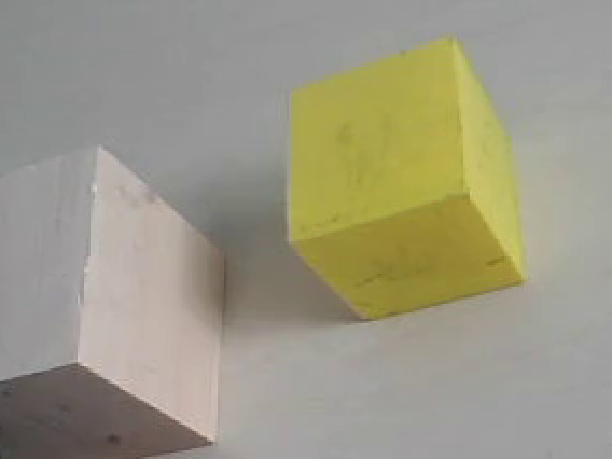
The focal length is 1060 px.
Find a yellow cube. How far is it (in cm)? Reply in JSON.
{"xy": [401, 164], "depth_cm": 32.5}
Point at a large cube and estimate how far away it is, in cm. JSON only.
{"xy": [61, 298], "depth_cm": 33.4}
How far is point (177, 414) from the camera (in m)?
0.370
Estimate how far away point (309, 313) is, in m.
0.396
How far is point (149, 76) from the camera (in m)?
0.481
